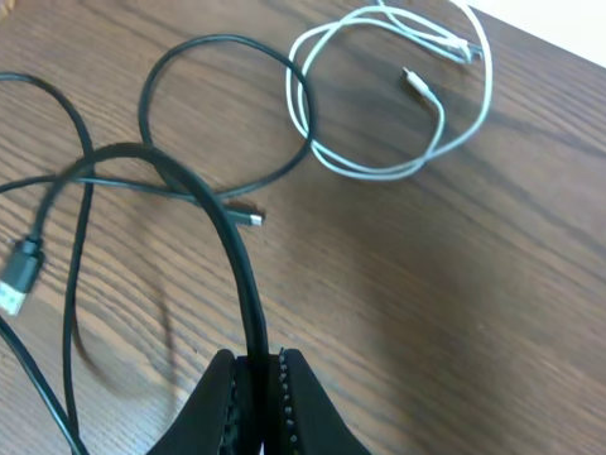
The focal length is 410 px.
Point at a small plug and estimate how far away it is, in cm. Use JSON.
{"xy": [25, 259], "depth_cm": 26.9}
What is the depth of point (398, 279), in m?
0.268
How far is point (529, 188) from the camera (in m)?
0.281
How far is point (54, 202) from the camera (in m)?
0.286
